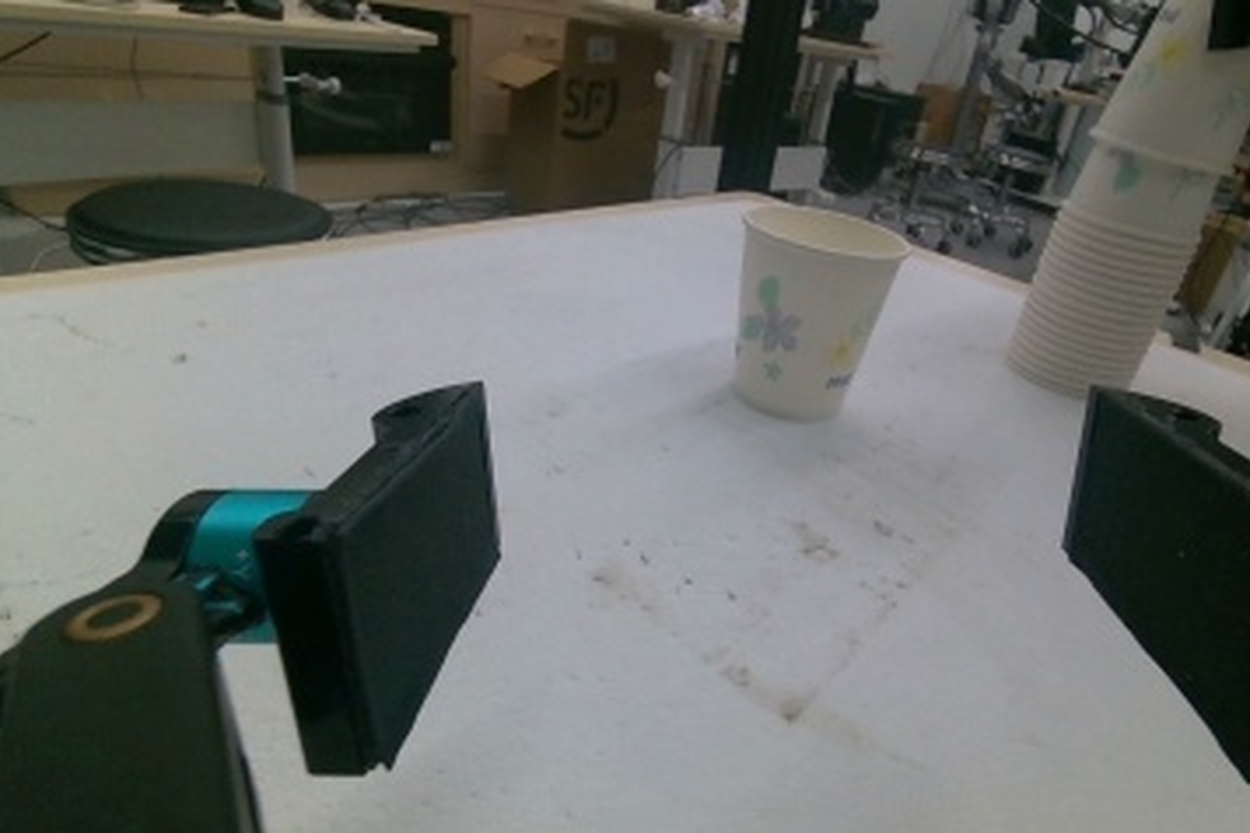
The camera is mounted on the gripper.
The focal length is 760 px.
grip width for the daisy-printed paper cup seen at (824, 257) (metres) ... 0.06
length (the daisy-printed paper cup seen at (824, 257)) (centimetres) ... 10
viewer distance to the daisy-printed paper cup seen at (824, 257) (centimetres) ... 30
